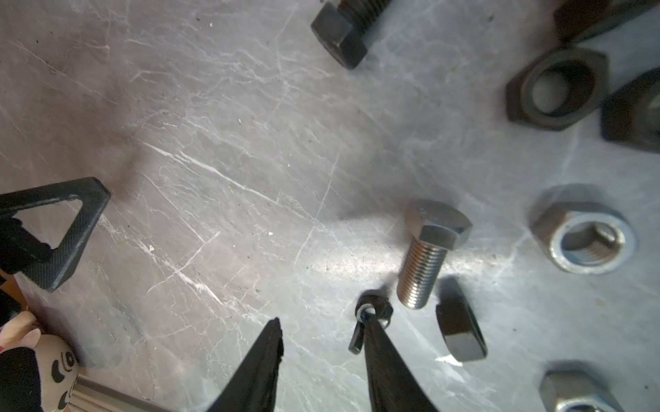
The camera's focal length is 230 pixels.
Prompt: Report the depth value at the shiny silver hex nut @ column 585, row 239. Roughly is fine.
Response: It's about 91 millimetres away.

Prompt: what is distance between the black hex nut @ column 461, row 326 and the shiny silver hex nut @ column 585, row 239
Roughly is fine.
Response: Roughly 58 millimetres.

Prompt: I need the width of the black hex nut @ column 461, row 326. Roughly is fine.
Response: I'd estimate 16 millimetres.

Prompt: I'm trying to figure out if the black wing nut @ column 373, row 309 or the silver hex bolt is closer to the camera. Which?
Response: The silver hex bolt.

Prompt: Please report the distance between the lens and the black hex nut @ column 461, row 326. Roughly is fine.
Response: It's 103 millimetres away.

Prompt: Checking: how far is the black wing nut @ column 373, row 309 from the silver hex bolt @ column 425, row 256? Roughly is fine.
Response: roughly 50 millimetres

